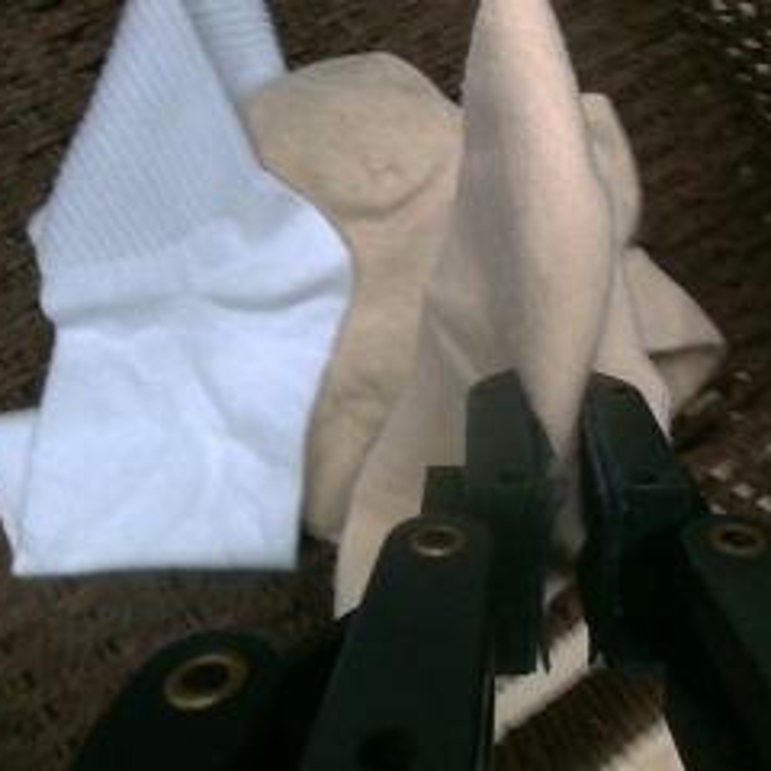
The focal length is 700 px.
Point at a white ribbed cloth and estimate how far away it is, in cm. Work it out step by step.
Pixel: (142, 473)
Edge pixels: (43, 268), (336, 327)
Span in pixels = √((336 - 43)² + (327 - 268)²) = 299 px
Actual span ≈ 8.2 cm
Distance from the camera = focal length × actual span / span in pixels = 700 × 8.2 / 299 = 19.2 cm
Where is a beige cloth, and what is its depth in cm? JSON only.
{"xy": [550, 303], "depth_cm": 10.0}
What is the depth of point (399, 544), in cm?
7.1
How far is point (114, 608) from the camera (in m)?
0.22
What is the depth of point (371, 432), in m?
0.22
